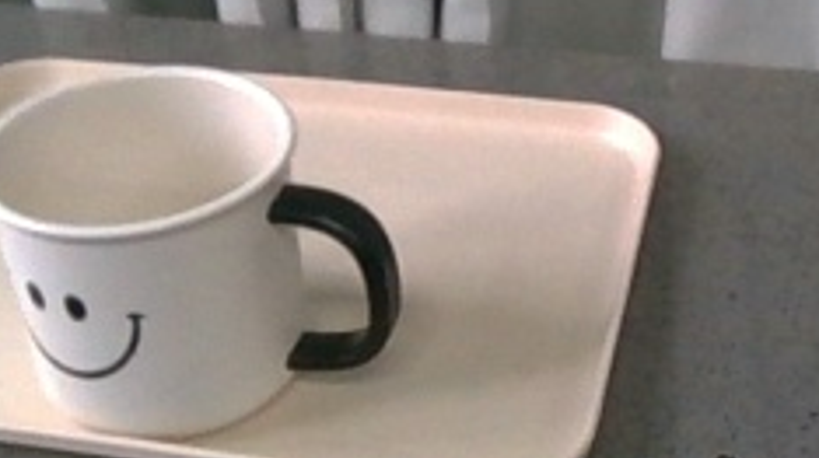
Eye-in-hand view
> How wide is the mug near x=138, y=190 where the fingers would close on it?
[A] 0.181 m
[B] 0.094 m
B
